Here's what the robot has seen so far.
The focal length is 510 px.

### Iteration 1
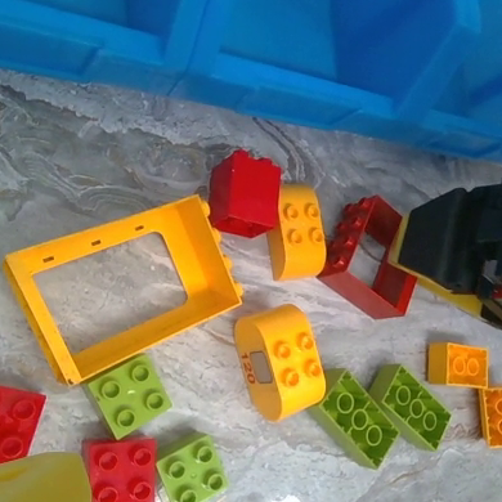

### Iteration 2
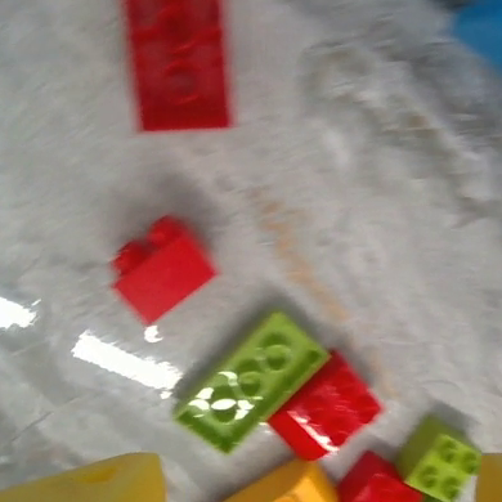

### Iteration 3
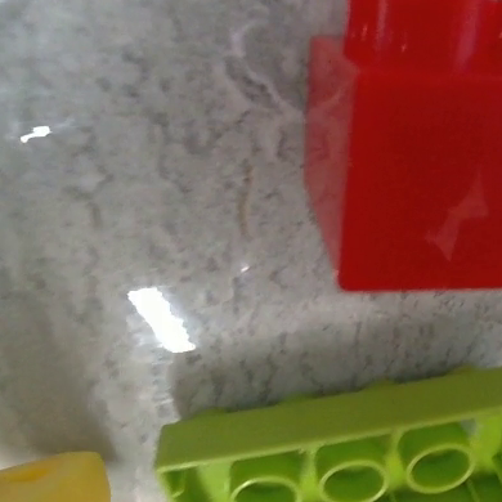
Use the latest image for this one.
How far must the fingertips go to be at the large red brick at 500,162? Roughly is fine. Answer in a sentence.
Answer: The large red brick at 500,162 lies roughly 3 inches from the fingertips.
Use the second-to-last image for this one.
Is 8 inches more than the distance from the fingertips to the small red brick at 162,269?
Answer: Yes
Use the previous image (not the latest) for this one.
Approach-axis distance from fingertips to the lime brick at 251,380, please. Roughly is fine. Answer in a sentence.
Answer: The lime brick at 251,380 lies ahead of the gripper tips, along the gripper axis, by 4 inches.
